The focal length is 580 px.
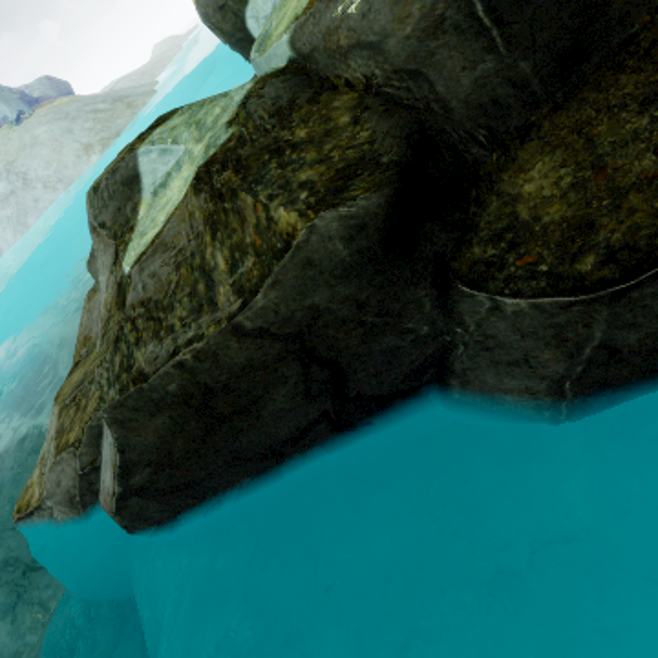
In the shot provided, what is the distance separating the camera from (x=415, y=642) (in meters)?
3.46

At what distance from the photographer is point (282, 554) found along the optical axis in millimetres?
4461

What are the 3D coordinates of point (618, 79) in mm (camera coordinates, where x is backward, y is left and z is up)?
(-2997, -1437, 1269)

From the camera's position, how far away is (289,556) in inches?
173

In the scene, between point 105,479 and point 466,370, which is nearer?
point 466,370

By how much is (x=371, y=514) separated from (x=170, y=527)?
5.54ft

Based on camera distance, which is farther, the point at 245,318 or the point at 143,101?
the point at 143,101

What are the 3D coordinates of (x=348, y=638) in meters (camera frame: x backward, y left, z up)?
(-3.72, -0.07, -1.75)

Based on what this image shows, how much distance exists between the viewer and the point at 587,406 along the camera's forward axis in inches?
125

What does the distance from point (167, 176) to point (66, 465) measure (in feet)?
9.89

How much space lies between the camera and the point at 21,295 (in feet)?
111

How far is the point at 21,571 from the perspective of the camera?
2226 centimetres

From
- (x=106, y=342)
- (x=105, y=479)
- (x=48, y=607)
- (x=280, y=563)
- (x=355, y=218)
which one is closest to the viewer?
(x=355, y=218)

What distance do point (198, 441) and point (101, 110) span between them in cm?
4942

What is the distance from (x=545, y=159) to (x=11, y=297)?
122 feet

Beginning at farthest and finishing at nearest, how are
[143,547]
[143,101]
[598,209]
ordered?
[143,101] → [143,547] → [598,209]

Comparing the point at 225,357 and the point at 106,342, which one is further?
the point at 106,342

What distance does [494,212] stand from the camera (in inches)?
124

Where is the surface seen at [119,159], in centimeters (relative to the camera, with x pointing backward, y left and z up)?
(-490, 189, 152)

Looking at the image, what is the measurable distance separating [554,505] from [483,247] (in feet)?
4.67

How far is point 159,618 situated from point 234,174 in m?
3.82

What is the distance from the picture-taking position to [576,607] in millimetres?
3085

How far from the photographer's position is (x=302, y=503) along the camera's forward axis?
465 cm
